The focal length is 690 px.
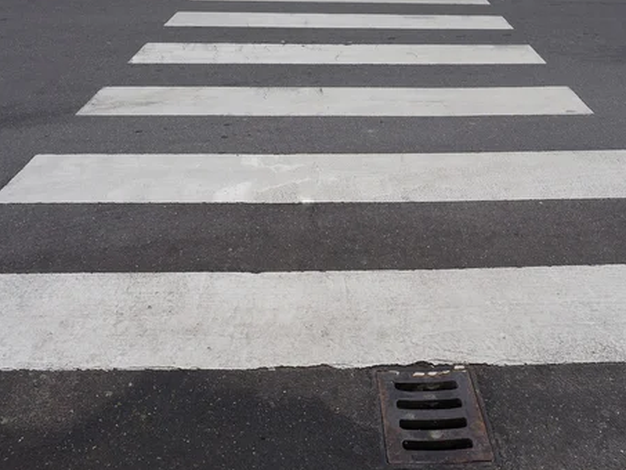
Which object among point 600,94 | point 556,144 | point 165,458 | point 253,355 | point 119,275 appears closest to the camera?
point 165,458

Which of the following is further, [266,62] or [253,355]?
[266,62]

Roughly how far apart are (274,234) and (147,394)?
58.3 inches

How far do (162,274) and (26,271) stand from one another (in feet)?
2.50

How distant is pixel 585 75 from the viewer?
711 centimetres

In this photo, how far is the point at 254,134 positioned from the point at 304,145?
47 centimetres

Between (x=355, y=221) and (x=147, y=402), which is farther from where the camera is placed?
(x=355, y=221)

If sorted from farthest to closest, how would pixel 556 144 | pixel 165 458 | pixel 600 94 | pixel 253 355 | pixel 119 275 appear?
pixel 600 94
pixel 556 144
pixel 119 275
pixel 253 355
pixel 165 458

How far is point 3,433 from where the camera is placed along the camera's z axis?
116 inches

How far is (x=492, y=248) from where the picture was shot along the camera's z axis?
13.7ft

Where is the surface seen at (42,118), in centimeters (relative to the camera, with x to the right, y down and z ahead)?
(-228, -98, 598)

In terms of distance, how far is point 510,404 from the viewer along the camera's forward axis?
3062mm

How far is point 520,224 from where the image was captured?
4.42 metres

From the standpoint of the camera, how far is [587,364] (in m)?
3.27

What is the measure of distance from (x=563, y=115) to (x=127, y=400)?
182 inches

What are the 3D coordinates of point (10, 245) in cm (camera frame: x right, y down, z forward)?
(-180, 6, 422)

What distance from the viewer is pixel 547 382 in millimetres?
3170

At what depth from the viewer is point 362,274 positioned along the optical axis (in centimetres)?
395

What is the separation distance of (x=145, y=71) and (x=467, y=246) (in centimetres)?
428

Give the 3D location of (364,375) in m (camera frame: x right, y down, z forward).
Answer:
(0.24, 0.66, 3.22)

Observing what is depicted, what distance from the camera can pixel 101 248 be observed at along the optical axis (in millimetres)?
4181

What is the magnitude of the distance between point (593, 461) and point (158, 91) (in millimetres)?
5118

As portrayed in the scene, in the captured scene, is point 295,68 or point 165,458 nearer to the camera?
point 165,458
